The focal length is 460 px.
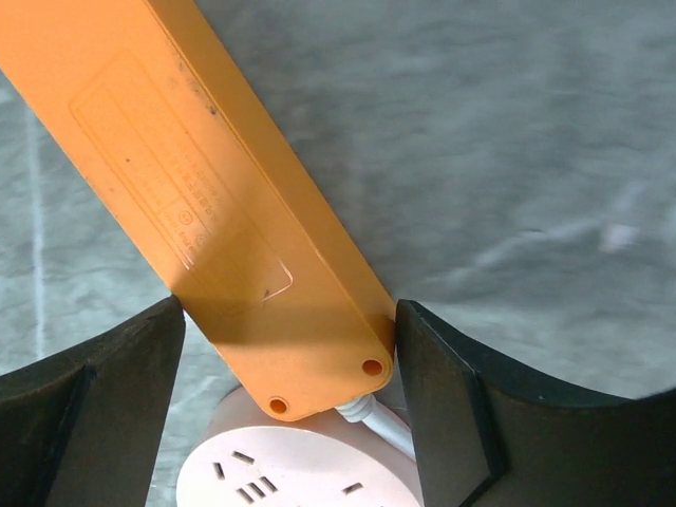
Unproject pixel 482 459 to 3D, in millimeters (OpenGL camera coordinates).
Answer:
(24, -35, -78)

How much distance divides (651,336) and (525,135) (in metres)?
0.078

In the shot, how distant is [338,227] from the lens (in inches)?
5.56

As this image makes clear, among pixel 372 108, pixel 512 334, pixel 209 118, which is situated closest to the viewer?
pixel 209 118

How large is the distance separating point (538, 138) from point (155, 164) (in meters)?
0.109

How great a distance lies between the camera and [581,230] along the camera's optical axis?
0.144m

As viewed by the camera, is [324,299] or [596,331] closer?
[324,299]

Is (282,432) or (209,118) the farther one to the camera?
(282,432)

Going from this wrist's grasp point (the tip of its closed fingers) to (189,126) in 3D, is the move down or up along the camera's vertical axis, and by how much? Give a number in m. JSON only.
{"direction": "up", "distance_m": 0.050}

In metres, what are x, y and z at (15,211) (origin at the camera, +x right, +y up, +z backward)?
(-0.131, 0.017, -0.176)

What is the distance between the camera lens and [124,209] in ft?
0.414

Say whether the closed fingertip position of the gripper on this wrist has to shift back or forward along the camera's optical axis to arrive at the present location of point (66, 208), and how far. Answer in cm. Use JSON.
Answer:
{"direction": "forward", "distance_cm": 2.3}

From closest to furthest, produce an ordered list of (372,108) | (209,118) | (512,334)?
(209,118)
(372,108)
(512,334)

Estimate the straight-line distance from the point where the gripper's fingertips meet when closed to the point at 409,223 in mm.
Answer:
48

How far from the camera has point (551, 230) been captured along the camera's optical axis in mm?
146

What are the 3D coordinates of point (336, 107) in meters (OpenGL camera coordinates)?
(-0.001, 0.045, -0.142)

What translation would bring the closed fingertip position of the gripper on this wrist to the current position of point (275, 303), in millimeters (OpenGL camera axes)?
(-3, 4, 17)

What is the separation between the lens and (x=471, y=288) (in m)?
0.157

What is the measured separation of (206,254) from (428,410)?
0.072 m

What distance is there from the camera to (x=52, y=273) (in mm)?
184

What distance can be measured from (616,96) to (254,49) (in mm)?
104

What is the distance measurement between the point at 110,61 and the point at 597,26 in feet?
0.415

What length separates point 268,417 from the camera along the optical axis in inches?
6.14

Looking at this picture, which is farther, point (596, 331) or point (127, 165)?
point (596, 331)

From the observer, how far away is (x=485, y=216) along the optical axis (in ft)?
0.483

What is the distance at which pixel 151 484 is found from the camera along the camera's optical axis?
0.732 ft

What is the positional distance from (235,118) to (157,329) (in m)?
0.060
